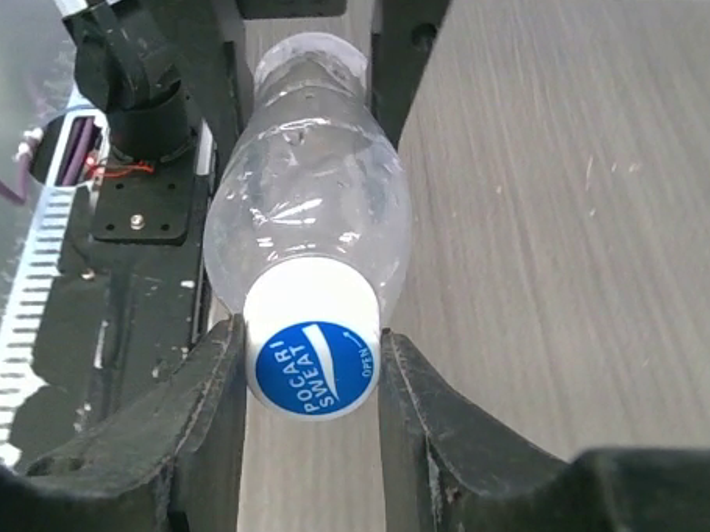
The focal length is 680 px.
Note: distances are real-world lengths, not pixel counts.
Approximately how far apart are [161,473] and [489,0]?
691 mm

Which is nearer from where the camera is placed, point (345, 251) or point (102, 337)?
point (345, 251)

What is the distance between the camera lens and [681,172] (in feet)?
1.822

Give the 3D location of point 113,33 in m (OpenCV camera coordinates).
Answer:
(-0.150, -0.144, 0.410)

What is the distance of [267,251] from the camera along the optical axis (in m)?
0.166

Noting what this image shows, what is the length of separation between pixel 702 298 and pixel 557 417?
0.150 m

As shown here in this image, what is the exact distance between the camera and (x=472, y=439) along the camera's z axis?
0.281ft

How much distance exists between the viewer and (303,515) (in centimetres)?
38.6

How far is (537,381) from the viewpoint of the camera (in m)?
0.442

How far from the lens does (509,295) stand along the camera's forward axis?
0.480 m

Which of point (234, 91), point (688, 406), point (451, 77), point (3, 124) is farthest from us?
point (451, 77)

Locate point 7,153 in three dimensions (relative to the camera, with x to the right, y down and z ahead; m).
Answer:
(-0.281, -0.091, 0.532)

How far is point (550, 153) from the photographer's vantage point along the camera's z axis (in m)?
0.562

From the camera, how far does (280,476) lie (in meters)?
0.398

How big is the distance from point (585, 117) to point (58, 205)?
441 mm

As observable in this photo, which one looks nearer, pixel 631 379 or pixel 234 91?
pixel 234 91

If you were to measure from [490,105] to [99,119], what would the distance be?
0.335 meters

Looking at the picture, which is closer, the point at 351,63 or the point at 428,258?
the point at 351,63

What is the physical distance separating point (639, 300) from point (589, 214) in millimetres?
80

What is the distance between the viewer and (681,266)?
501 mm

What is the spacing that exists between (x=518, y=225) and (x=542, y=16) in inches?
10.73

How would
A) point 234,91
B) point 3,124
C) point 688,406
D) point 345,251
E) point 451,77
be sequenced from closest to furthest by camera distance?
point 345,251 → point 234,91 → point 688,406 → point 3,124 → point 451,77

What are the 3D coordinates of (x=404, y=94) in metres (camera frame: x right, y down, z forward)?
(0.015, -0.054, 0.212)
